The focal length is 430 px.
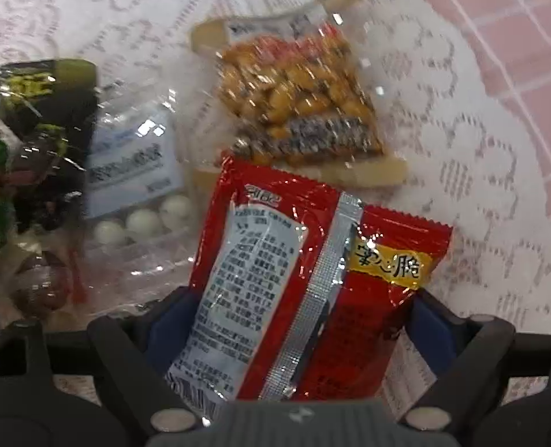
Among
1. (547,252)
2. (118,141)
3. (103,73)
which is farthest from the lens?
(103,73)

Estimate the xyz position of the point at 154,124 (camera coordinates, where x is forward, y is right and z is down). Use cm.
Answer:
(19.5, -5.7, -4.6)

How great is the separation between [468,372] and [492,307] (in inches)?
4.71

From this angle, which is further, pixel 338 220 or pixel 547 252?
pixel 547 252

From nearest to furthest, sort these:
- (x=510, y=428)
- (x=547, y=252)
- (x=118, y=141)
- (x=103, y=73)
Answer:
(x=510, y=428) < (x=547, y=252) < (x=118, y=141) < (x=103, y=73)

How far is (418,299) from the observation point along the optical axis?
0.408 ft

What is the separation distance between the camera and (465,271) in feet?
0.583

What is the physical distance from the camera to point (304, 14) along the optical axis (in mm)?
216

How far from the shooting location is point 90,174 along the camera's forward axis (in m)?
0.194

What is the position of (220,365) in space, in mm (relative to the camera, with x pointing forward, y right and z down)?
(128, -17, 44)

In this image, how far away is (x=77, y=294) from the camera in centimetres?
19.7

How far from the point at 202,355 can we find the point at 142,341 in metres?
0.035

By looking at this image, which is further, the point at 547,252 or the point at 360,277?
the point at 547,252

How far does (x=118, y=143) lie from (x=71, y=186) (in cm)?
3.1

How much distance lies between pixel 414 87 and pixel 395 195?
57mm

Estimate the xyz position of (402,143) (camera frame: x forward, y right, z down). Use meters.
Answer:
(0.194, 0.059, -0.037)

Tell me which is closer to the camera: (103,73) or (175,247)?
(175,247)

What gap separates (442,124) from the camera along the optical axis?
193 mm

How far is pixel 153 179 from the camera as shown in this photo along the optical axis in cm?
18.8

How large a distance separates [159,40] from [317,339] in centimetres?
19.2

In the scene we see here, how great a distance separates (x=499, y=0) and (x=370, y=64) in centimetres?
9.5

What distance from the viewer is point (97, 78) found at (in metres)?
0.230

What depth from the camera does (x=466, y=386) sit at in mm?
65
